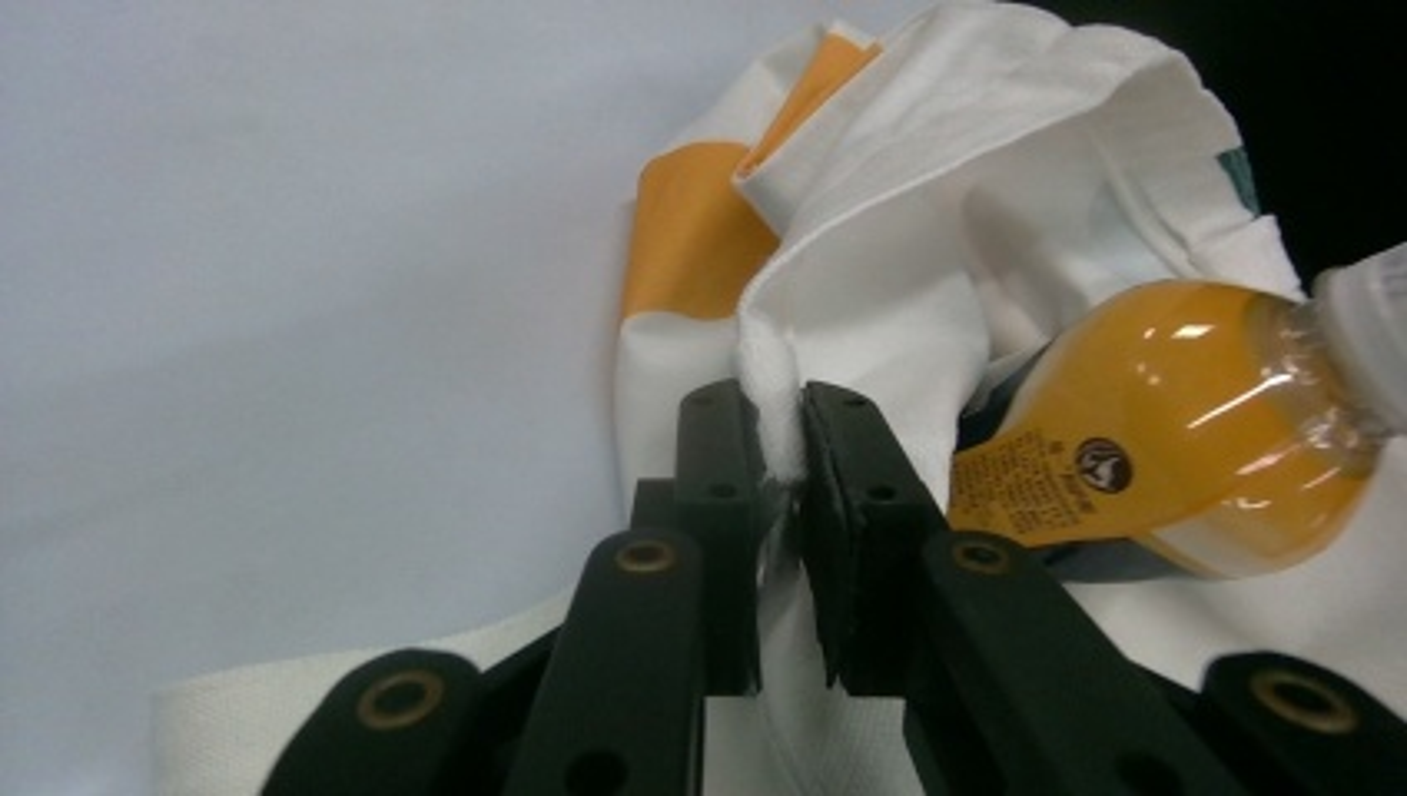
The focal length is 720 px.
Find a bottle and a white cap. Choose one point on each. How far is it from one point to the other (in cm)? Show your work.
Bottle: at (1186, 432), depth ~ 12.3 cm
White cap: at (1362, 290), depth ~ 11.1 cm
Gap across the image ~ 3.0 cm
Depth gap = 12.3 - 11.1 = 1.2 cm
Total distance = sqrt(gap across the image**2 + depth gap**2) = sqrt(3.0**2 + 1.2**2) = 3.2 cm
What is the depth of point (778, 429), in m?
0.107
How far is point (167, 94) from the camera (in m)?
0.200
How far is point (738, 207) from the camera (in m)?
0.216
